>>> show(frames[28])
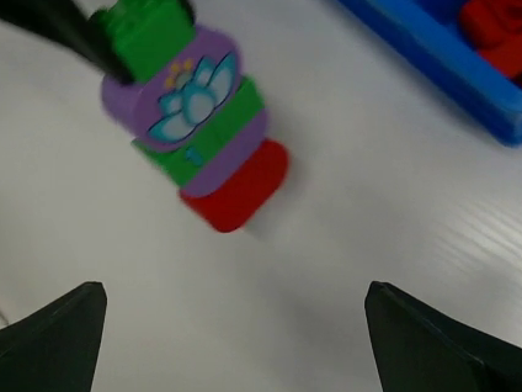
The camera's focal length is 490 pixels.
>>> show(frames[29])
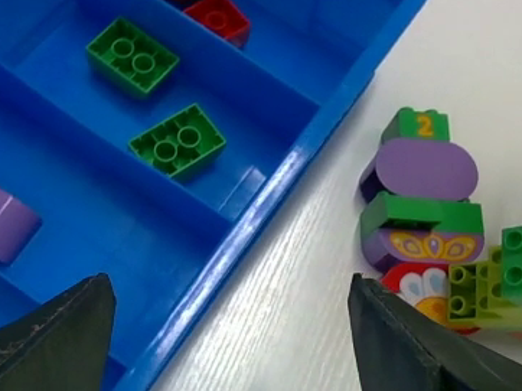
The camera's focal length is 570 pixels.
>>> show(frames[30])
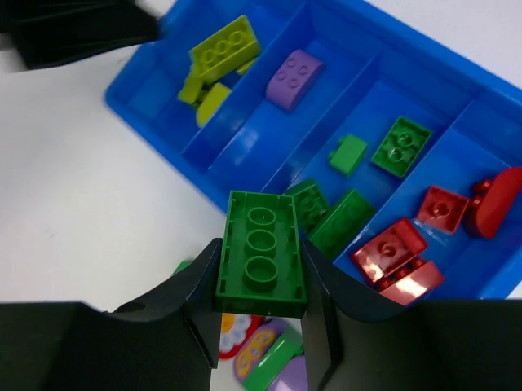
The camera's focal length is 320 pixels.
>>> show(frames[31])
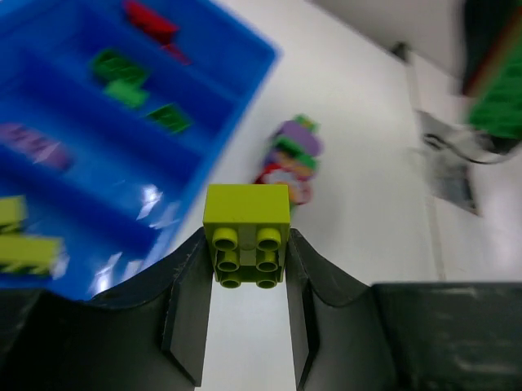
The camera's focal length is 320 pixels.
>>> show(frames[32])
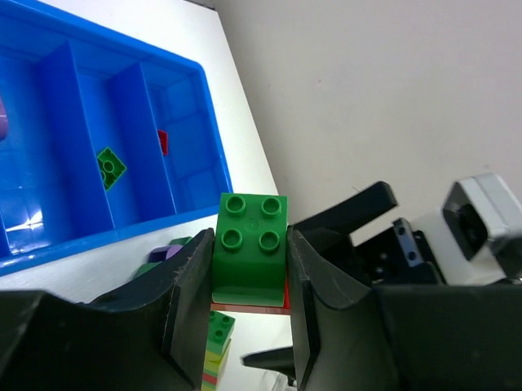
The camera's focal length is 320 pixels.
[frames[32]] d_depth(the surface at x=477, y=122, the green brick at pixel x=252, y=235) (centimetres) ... 46.4
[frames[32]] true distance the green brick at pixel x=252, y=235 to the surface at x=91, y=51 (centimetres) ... 29.1
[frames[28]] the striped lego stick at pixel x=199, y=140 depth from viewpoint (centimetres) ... 23.8
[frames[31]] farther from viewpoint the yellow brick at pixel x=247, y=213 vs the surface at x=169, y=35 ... surface at x=169, y=35
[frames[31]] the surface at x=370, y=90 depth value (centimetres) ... 59.0
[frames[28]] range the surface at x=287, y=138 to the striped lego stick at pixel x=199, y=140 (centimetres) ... 12.2
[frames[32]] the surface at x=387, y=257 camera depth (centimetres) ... 24.6
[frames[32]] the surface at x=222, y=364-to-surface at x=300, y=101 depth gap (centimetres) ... 39.1
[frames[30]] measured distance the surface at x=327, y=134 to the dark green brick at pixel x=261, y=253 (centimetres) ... 20.1
